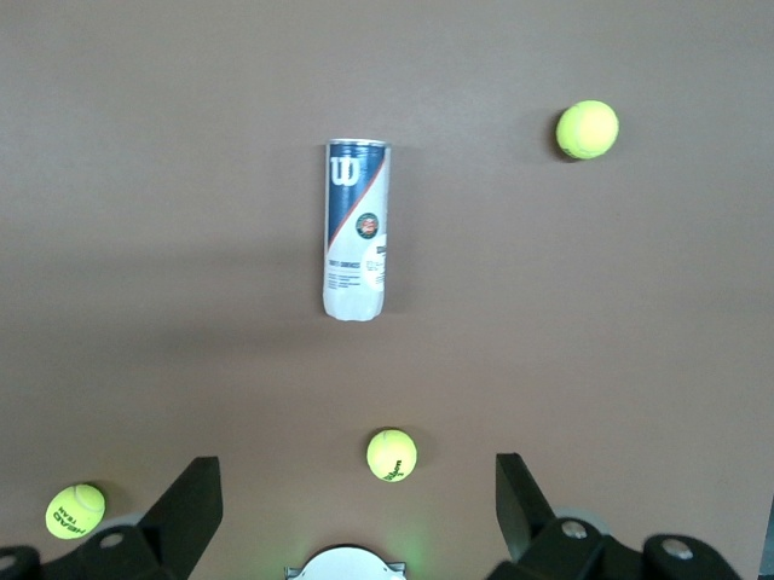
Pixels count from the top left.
With the least rotation, the arm should get the yellow-green ball at pixel (x=587, y=129) off the edge of the image. Should the camera yaw right or left?
A. right
B. left
B
If the can at pixel (x=356, y=162) were nudged slightly to the left in the image, would the gap between it and the yellow-green ball at pixel (x=587, y=129) in the photo shrink?
A. no
B. yes
A
